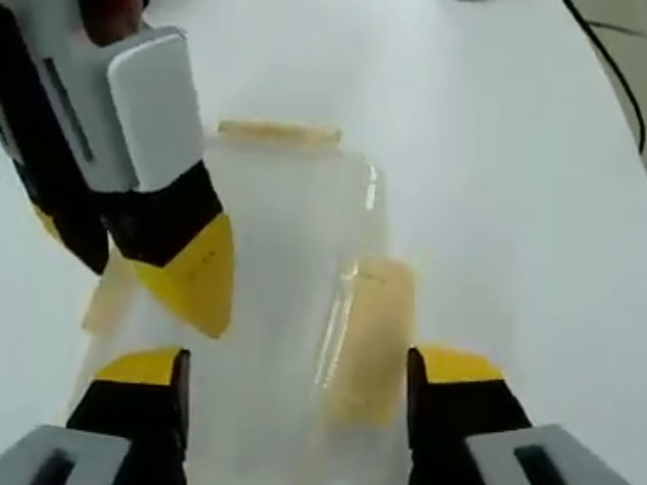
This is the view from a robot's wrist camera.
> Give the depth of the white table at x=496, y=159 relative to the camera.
about 0.229 meters
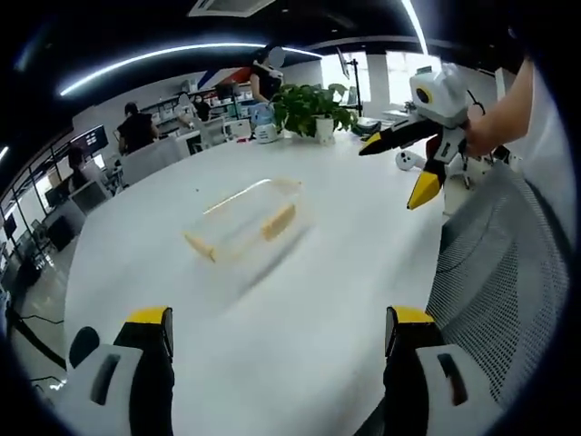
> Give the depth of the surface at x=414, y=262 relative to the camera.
about 0.232 meters
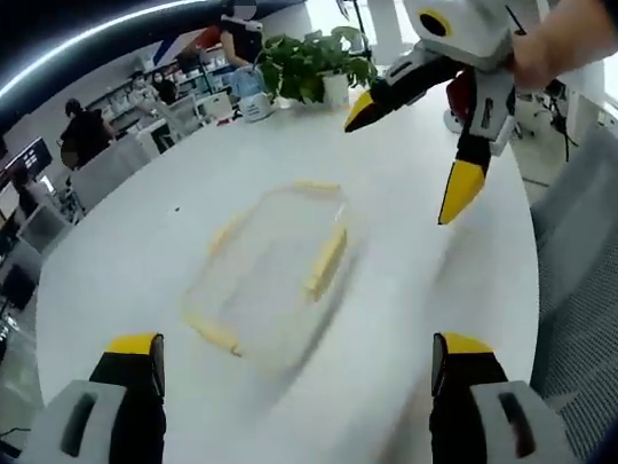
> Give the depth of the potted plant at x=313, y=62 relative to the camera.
about 0.571 meters
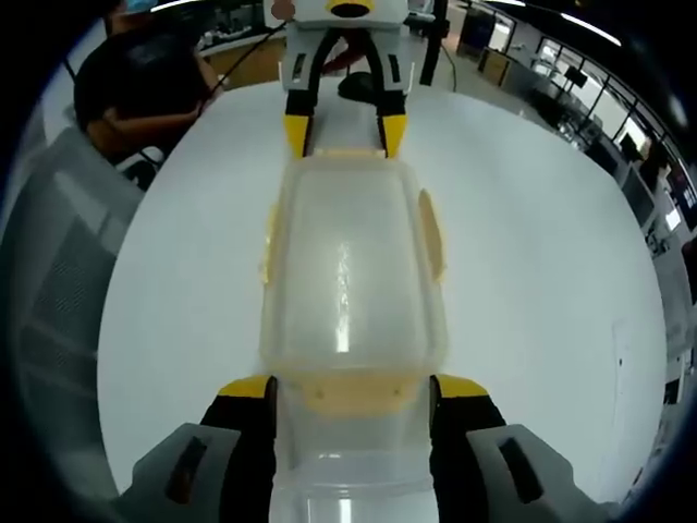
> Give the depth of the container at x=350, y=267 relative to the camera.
about 0.151 meters
